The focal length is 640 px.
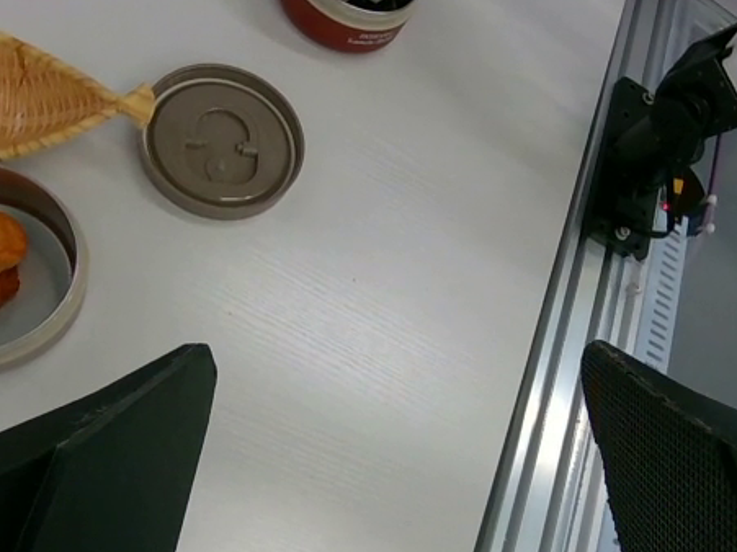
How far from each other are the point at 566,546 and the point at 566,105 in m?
0.404

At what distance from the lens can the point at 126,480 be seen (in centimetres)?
10.6

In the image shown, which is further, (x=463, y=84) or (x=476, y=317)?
(x=463, y=84)

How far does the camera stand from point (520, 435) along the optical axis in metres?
0.488

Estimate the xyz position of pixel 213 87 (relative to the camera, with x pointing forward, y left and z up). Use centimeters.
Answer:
(47.1, 11.4, 13.8)

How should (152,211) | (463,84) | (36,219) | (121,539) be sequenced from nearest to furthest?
(121,539) < (36,219) < (152,211) < (463,84)

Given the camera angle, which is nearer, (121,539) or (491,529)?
(121,539)

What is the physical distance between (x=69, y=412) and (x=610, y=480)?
0.337 feet

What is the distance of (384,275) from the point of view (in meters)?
0.488

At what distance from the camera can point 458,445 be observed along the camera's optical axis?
18.40 inches

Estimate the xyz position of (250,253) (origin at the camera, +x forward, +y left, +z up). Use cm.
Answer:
(45.3, 8.3, 1.6)

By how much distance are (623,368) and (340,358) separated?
34.2 centimetres

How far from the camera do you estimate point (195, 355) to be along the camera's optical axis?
139mm

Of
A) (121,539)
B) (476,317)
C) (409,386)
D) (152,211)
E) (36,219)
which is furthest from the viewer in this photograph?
(476,317)

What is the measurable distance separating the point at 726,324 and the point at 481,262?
0.898 ft

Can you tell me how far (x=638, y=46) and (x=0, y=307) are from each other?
0.660 metres

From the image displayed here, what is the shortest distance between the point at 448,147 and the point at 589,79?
20.7 cm

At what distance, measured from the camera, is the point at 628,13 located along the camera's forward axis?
708mm

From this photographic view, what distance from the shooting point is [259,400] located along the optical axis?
1.392 ft

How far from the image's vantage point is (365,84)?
21.18 inches

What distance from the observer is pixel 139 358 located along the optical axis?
0.405 m

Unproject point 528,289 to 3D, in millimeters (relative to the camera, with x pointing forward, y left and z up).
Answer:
(535, -135, -12)
